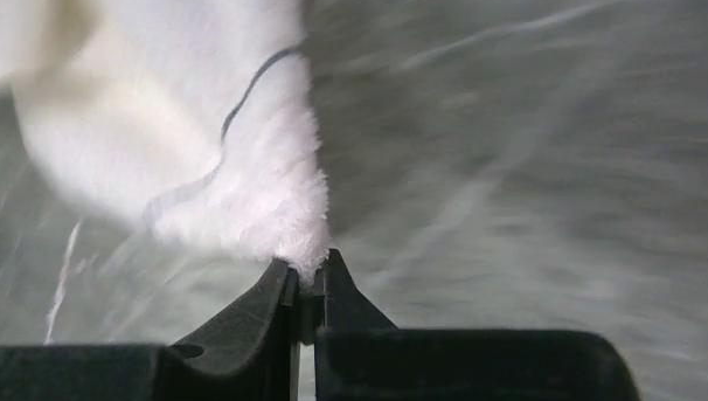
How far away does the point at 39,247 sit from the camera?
10.78 inches

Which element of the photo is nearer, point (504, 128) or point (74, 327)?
point (504, 128)

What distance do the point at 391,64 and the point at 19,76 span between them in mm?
183

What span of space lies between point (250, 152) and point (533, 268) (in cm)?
13.6

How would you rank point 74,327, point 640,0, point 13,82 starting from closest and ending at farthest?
point 640,0 < point 13,82 < point 74,327

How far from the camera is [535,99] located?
219 millimetres

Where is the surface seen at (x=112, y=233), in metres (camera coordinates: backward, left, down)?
(-0.264, 0.129, 0.017)

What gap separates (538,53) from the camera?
21.6 cm

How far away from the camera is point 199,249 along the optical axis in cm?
25.6

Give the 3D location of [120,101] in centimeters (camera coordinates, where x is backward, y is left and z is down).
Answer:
(-23.6, 11.2, -4.7)

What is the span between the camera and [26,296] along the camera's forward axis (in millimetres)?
280

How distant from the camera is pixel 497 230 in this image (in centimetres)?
23.0

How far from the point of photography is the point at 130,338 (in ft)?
0.891

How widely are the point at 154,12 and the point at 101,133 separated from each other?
0.066m

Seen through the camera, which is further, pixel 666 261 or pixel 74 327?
pixel 74 327

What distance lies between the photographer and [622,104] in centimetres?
21.3

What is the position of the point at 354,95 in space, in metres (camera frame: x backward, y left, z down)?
(-0.232, 0.000, -0.048)

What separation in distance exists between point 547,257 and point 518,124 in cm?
6.0

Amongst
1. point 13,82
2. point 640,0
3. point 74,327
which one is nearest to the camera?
point 640,0

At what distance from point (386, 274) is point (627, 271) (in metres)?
0.105

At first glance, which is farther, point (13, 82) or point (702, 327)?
point (13, 82)

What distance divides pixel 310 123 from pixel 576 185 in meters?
0.119

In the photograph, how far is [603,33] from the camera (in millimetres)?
211
